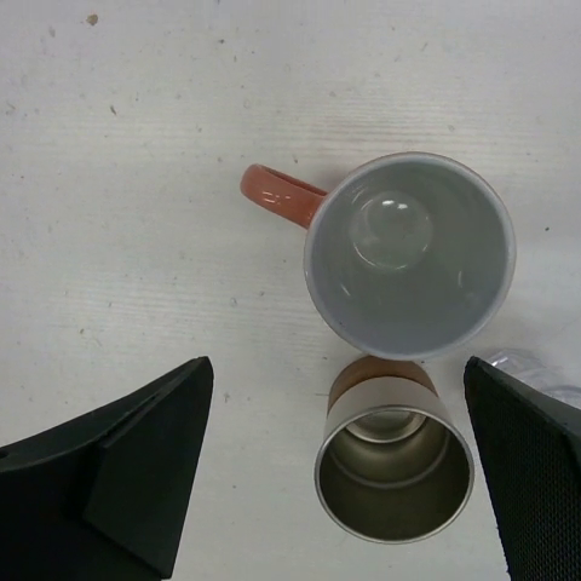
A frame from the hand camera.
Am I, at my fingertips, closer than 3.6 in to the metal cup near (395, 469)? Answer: no
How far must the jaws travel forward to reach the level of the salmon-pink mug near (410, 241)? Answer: 12.5 cm
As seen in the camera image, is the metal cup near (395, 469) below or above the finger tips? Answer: below
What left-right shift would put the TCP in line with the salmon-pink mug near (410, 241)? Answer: 4.4 cm right
